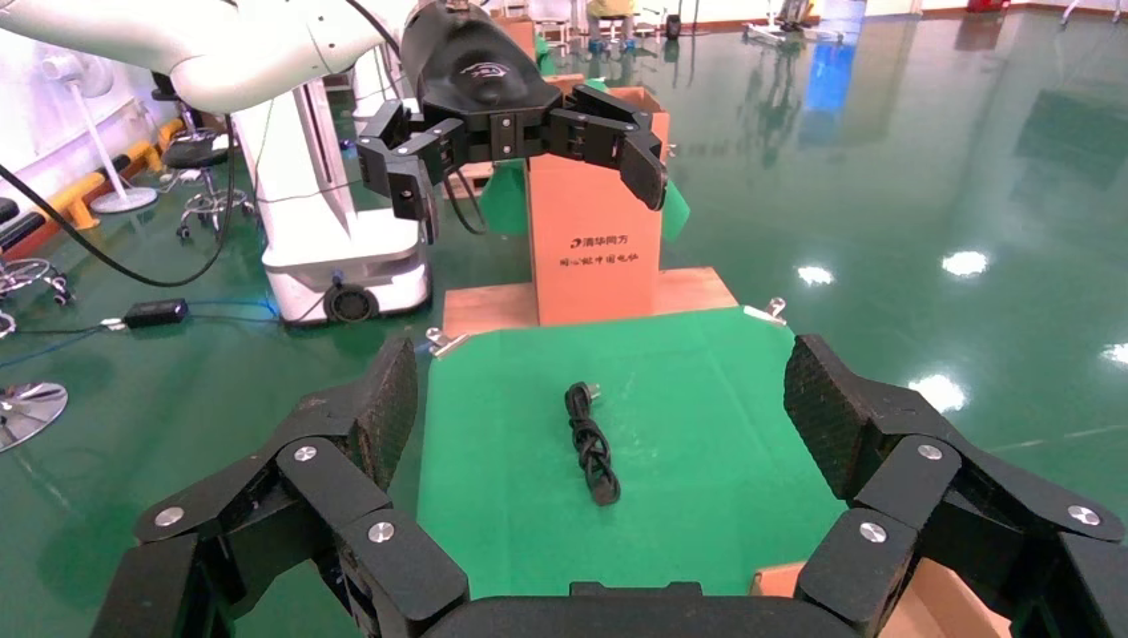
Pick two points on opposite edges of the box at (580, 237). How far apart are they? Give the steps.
True span ~ 38.3 cm
Edge pixels: (531, 240), (660, 233)
Apparent span = sqrt((660 - 531)**2 + (240 - 233)**2) = 129 px
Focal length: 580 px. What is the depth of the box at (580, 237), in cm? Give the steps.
Depth = focal length * true span / apparent span = 580 * 38.3 / 129 = 172.2 cm
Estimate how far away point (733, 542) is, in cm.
63.8
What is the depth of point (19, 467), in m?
1.575
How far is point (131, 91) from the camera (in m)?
3.560
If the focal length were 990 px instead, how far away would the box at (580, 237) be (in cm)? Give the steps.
Depth = focal length * true span / apparent span = 990 * 38.3 / 129 = 293.9 cm
